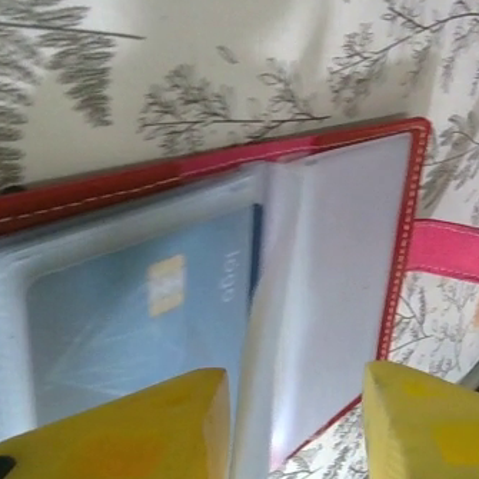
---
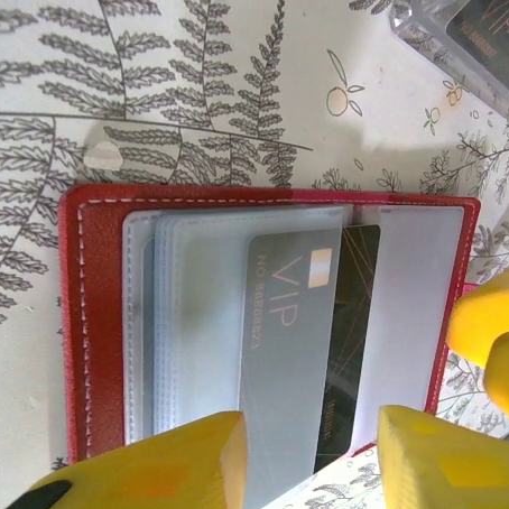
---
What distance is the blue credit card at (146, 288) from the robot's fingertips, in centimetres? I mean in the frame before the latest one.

3.1 centimetres

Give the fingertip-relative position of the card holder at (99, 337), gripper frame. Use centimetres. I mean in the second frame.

left by 4.5 centimetres, up by 2.0 centimetres, forward by 0.6 centimetres

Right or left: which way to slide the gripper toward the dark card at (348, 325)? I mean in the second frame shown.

right

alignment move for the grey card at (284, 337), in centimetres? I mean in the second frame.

left by 0.7 centimetres, up by 0.3 centimetres

